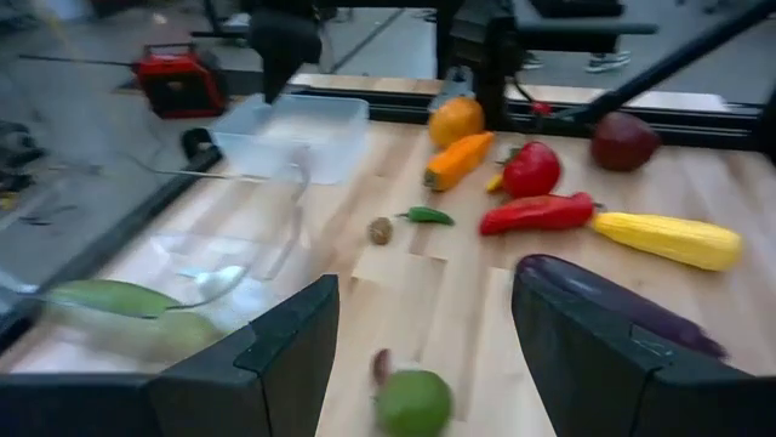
Which way in the image should the small red pepper at (548, 213) be dragged so it ends up nearer the green lime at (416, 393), left or right? -> left
Moving the green lime and the small red pepper at (548, 213) only sideways so that one eclipses the other as seen from the camera, which gets eclipsed, the small red pepper at (548, 213) or the green lime? -> the small red pepper
In a depth visualization where nearer surfaces are drawn brighter, which would appear brighter, the small red pepper at (548, 213) or the green lime? -> the green lime
Name the side of the green lime where the small red pepper at (548, 213) is, right or left. -> right
If you convert top-origin pixel y to y-up coordinates using y' = height - y, which has the larger y', the small red pepper at (548, 213) or the green lime? -> the small red pepper
